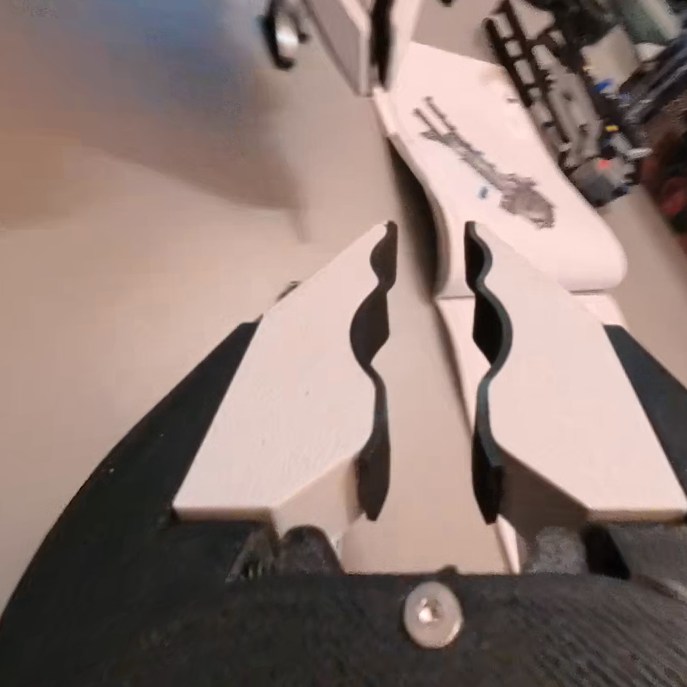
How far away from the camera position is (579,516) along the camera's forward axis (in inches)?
2.46

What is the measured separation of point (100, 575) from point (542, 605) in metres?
0.049

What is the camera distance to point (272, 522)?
70 mm

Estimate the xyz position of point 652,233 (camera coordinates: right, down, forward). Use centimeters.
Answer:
(23.6, -8.3, 32.8)

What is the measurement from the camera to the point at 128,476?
0.250 ft

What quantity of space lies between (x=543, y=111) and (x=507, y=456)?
1.142 feet

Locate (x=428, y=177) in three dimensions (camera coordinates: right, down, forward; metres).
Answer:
(0.043, -0.082, 0.228)

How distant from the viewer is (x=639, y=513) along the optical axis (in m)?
0.061

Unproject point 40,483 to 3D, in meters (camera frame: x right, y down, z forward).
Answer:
(-0.079, 0.035, 0.160)

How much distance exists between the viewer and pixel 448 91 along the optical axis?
0.962 feet

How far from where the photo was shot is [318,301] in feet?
0.333

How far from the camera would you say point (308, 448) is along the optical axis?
0.075 m

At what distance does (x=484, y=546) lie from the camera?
0.199 m

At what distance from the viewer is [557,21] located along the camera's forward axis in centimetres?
28.3
